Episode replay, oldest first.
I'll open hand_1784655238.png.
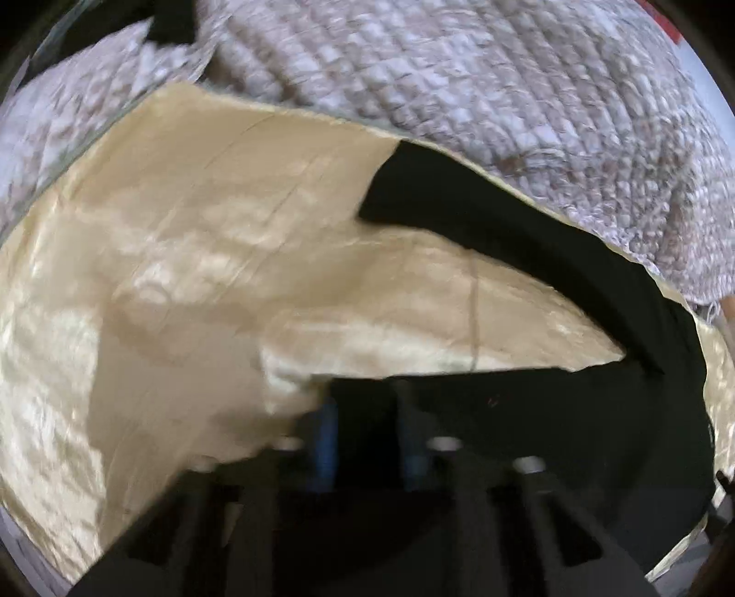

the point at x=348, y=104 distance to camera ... 290 millimeters
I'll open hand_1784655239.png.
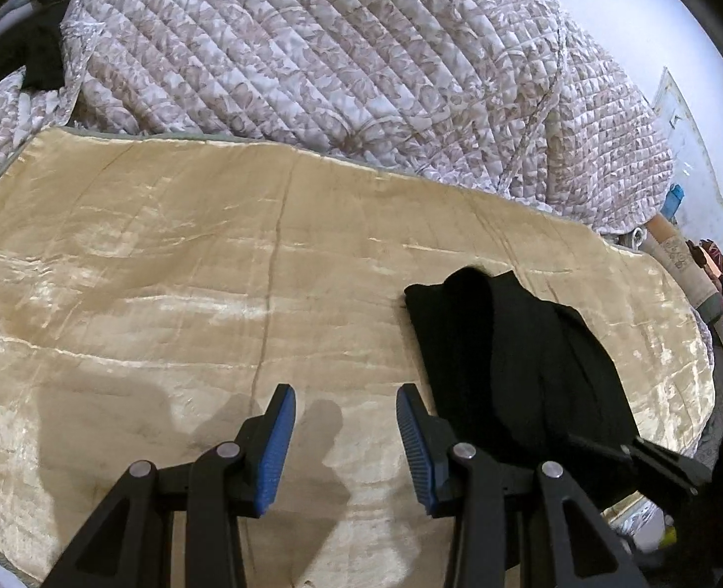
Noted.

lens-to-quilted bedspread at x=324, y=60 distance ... 336 millimeters
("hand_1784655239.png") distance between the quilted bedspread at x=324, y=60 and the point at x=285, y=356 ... 404 millimeters
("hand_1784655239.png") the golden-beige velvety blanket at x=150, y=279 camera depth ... 176 millimeters
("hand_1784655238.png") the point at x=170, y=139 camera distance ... 191 millimeters
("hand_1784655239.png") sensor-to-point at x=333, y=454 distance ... 135 millimeters
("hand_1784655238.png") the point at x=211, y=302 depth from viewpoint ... 133 millimeters
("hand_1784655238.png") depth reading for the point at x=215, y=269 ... 144 millimeters
